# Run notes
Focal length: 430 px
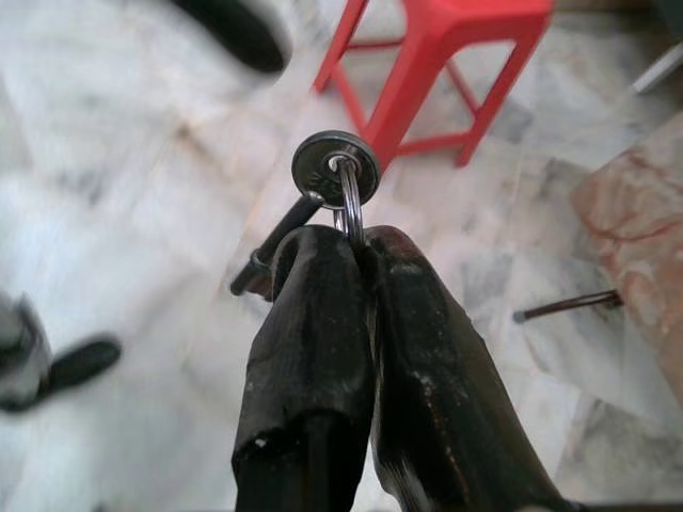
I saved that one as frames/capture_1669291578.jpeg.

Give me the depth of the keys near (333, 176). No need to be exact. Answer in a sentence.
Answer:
The image puts the keys near (333, 176) at a depth of 11 centimeters.
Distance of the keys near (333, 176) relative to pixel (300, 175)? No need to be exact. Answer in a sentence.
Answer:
The distance separating pixel (300, 175) and the keys near (333, 176) is roughly 1 centimeter.
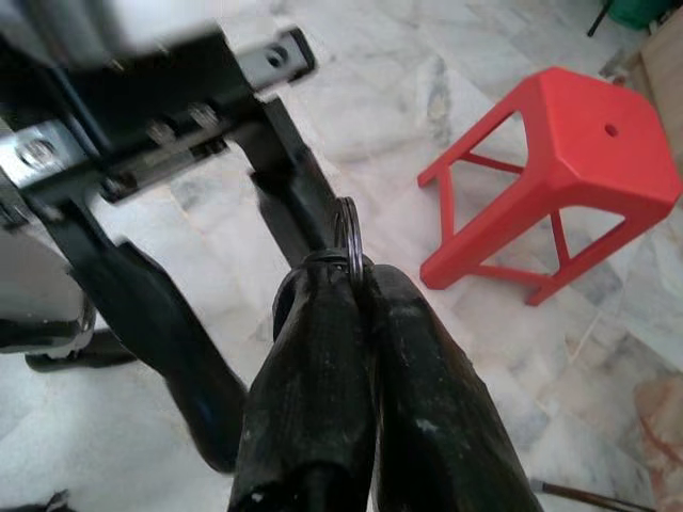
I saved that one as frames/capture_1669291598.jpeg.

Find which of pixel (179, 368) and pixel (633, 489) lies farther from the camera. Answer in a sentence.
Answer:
Between pixel (179, 368) and pixel (633, 489), the more distant from the lens is pixel (633, 489).
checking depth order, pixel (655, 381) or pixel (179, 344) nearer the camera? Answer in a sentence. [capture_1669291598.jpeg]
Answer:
For pixel (655, 381) versus pixel (179, 344), closer to the camera is pixel (179, 344).
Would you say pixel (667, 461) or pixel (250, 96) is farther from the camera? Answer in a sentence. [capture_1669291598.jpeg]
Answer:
Seen from the camera, of pixel (667, 461) and pixel (250, 96) the further one is pixel (667, 461).
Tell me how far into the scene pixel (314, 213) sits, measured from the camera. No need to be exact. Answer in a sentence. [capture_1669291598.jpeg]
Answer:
The depth at pixel (314, 213) is 14 centimeters.
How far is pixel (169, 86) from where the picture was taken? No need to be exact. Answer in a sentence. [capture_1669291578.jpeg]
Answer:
From the look of it, pixel (169, 86) is 99 centimeters from the camera.
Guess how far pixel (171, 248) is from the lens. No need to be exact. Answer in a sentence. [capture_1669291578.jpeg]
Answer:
Along the camera's viewing axis, pixel (171, 248) is 84 centimeters out.
